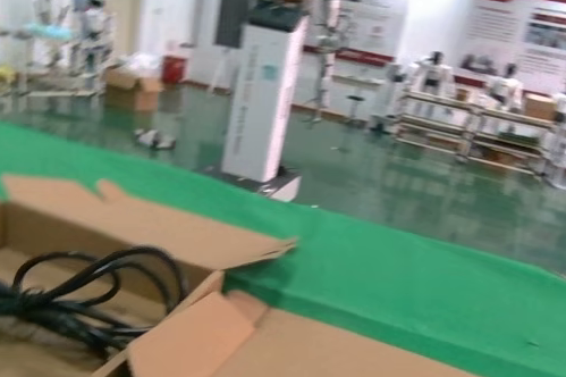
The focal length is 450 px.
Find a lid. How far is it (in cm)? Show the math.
Location: (202, 242)
Endpoints: (4, 177), (267, 259)
Size in pixels = sqrt((267 - 4)**2 + (259 - 177)**2) = 275 px
Real size ~ 30.6 cm
Distance from the camera = focal length * real size / size in pixels = 450 * 30.6 / 275 = 50.1 cm
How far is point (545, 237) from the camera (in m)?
3.685
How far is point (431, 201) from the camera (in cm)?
397.9
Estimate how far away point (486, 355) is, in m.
0.444
